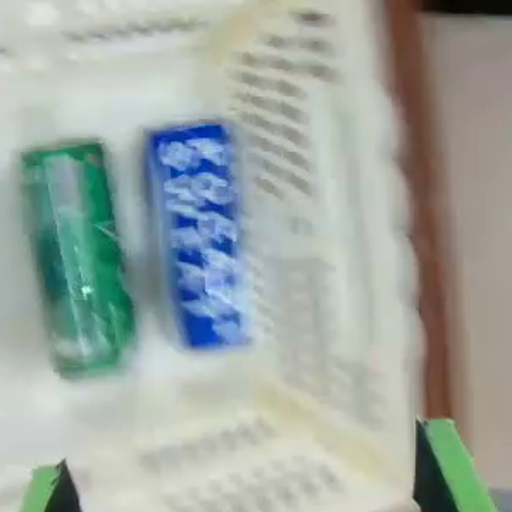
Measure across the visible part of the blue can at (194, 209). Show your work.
Physical size ≈ 12.6 cm
Endpoints: (187, 124), (206, 349)
Size in the image = √((206 − 187)² + (349 − 124)²) = 226 px
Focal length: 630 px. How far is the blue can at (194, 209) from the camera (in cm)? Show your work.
Distance from the camera = focal length × physical size ÷ size in the image = 630 × 12.6 ÷ 226 = 35.1 cm
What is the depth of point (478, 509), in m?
0.10
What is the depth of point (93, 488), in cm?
31.1
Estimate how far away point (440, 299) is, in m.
0.22
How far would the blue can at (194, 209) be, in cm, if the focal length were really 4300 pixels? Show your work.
Distance from the camera = focal length × physical size ÷ size in the image = 4300 × 12.6 ÷ 226 = 239.7 cm
